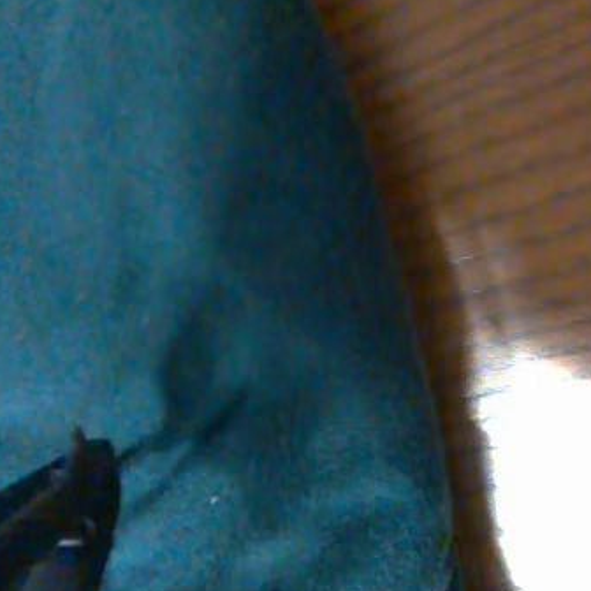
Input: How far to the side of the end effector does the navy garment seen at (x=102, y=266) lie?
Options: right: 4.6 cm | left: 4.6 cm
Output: left: 4.6 cm
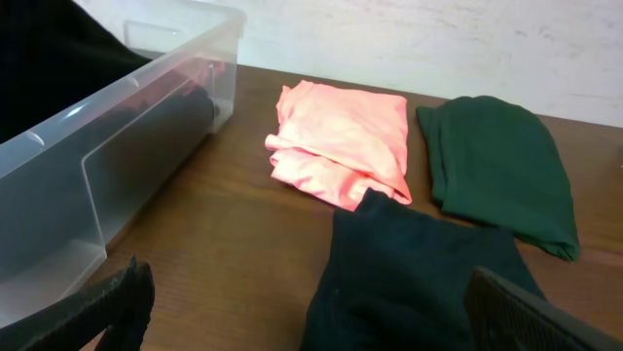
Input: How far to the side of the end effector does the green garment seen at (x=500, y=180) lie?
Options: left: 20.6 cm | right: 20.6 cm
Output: right: 20.6 cm
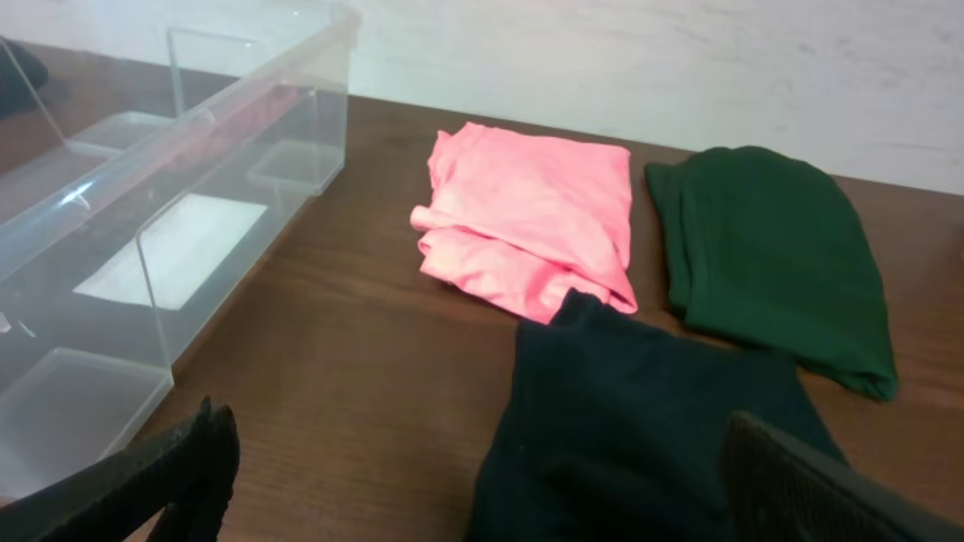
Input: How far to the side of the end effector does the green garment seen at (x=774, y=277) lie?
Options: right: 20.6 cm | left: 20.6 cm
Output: right: 20.6 cm
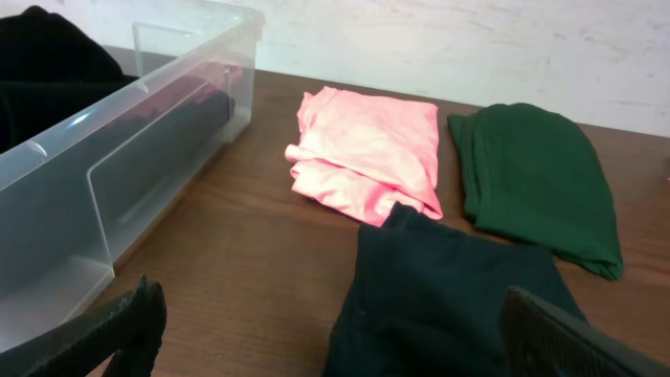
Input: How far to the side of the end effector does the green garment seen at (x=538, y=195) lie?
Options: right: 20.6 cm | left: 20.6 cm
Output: right: 20.6 cm
